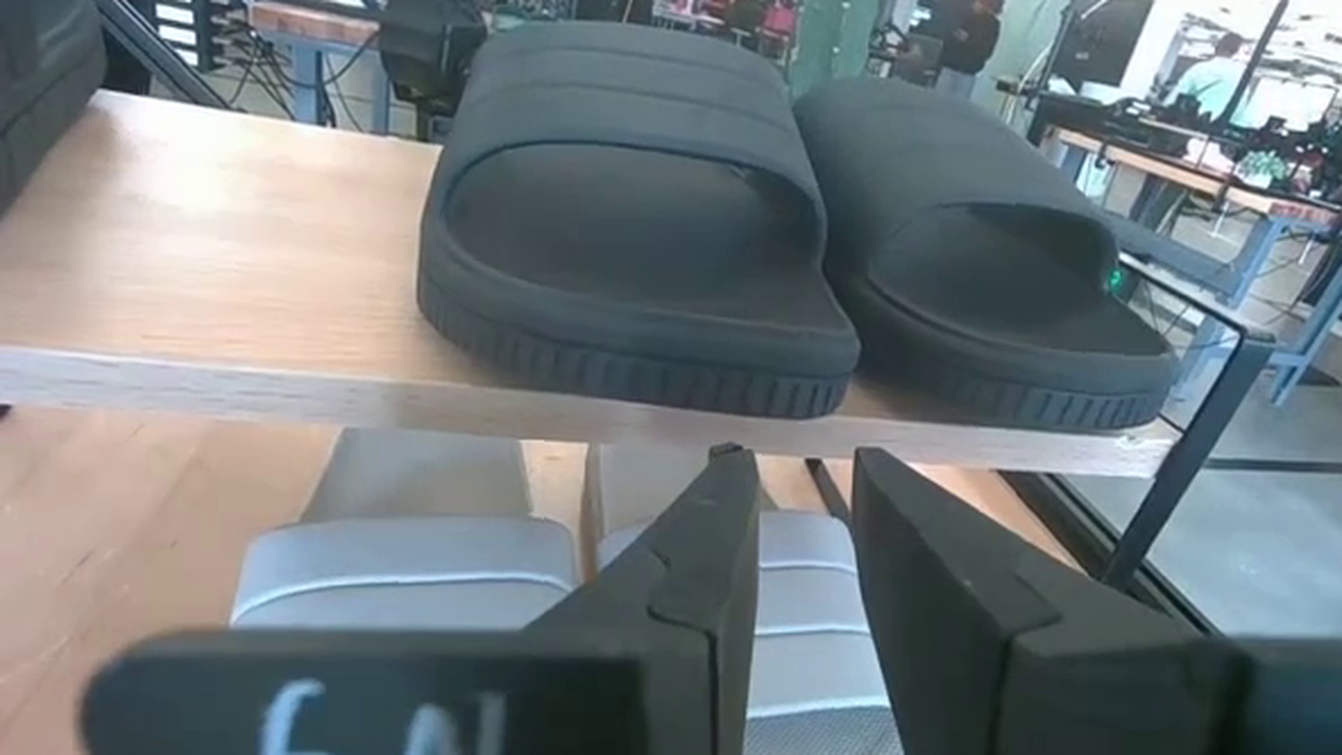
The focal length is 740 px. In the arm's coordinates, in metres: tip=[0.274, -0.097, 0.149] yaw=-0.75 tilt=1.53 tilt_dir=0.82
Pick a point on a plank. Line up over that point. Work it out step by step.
Plank: pixel (230, 309)
Going straight down, the gripper lands at: (768, 580)
Offset right in the picture ≈ -0.112 m
Offset up in the picture ≈ 0.048 m
Picture right, in the arm's axes = (cos(yaw), sin(yaw)) = (cos(-0.75), sin(-0.75)) = (0.732, -0.682)
Picture up, in the arm's axes = (-sin(yaw), cos(yaw)) = (0.682, 0.732)
Move = offset right · picture right + offset up · picture up = -0.112 · (0.732, -0.682) + 0.048 · (0.682, 0.732) = (-0.049, 0.112) m
Goal = tip + move = (0.274, -0.097) + (-0.049, 0.112) = (0.225, 0.015) m
Length of the move = √((-0.049)² + 0.112²) = 0.122 m
Lined up before the move (within 0.02 m)? 0.122 ≥ 0.02, so no
